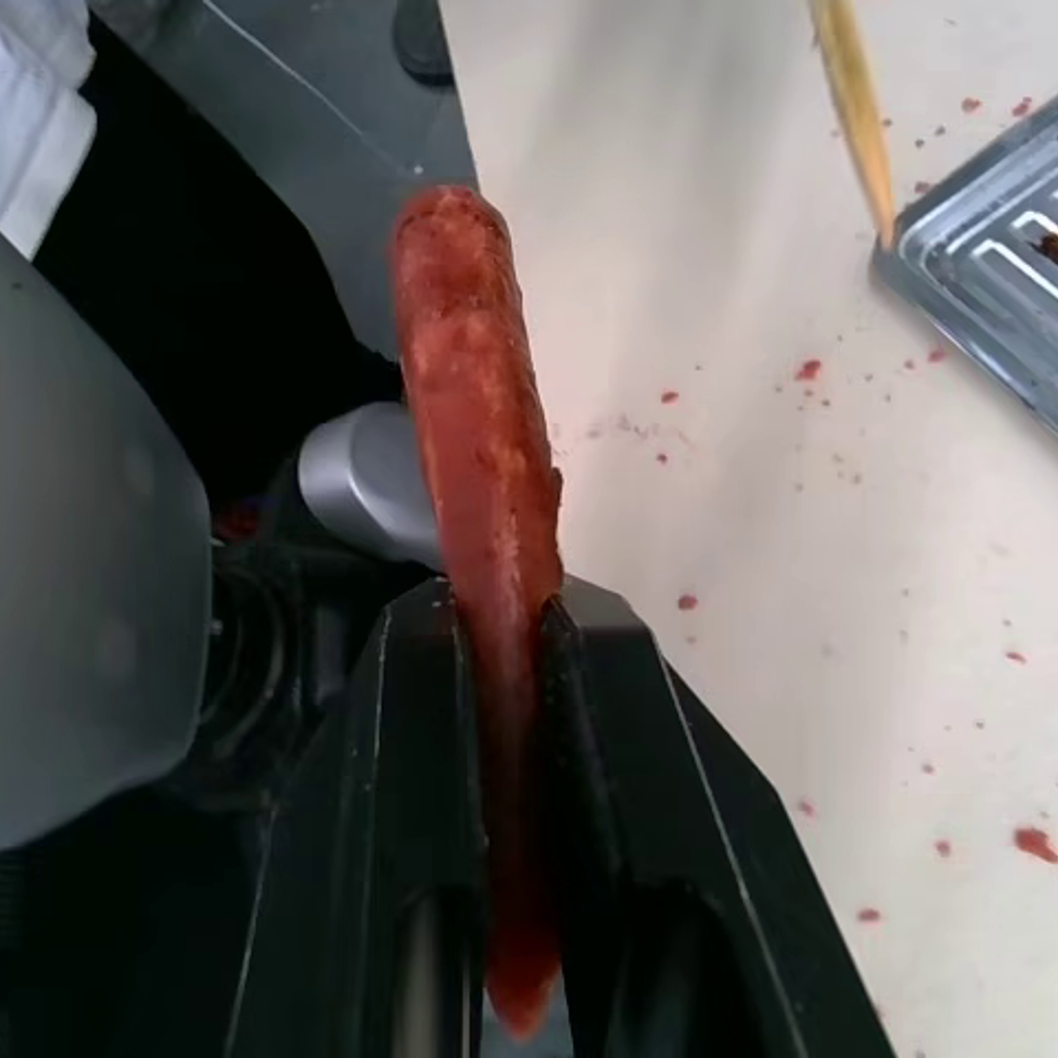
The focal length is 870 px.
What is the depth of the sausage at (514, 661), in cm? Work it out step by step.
Actual span ≈ 8.0 cm
Opposite edges: (448, 185), (557, 969)
Span in pixels = √((557 - 448)² + (969 - 185)²) = 792 px
Depth = focal length · actual span / span in pixels = 870 · 8.0 / 792 = 8.8 cm
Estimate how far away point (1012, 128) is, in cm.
24.0
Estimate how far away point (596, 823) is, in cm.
6.1
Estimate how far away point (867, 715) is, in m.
0.222
